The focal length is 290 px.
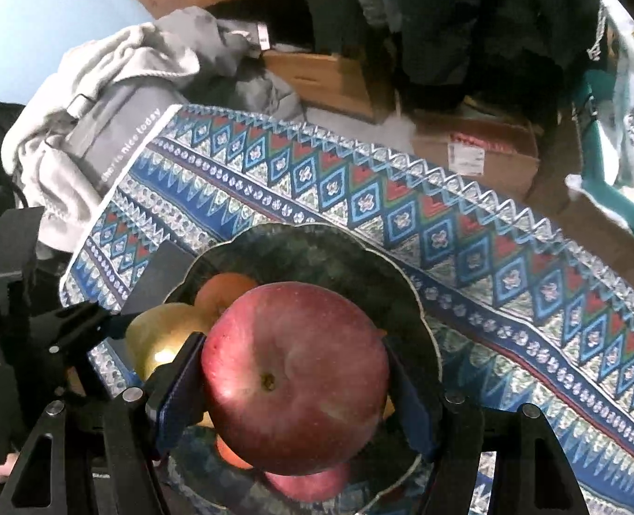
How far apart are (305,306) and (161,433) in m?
0.060

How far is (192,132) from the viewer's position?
0.347 meters

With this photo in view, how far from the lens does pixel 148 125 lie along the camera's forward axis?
1.336 feet

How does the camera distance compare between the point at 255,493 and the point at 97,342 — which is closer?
the point at 97,342

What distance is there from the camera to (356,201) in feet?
0.839

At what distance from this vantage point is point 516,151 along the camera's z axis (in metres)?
0.466

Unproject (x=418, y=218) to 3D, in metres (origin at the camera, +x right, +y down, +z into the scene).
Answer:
(0.086, -0.033, 0.231)

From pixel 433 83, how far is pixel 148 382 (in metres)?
0.452

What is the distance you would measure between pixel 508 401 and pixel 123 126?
608 millimetres

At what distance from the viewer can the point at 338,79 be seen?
62.0cm

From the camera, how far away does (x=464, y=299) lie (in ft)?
0.662

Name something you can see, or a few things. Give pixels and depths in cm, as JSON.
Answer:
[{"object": "big red apple", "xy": [294, 383], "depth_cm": 8.1}]

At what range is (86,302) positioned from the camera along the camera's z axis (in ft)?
0.559

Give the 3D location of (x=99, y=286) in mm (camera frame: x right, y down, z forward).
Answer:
(-321, 42, 336)

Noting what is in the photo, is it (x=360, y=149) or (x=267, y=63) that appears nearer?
(x=360, y=149)

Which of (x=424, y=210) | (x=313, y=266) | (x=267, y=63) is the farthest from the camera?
(x=267, y=63)

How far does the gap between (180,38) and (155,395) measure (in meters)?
0.690

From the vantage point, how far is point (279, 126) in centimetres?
30.1
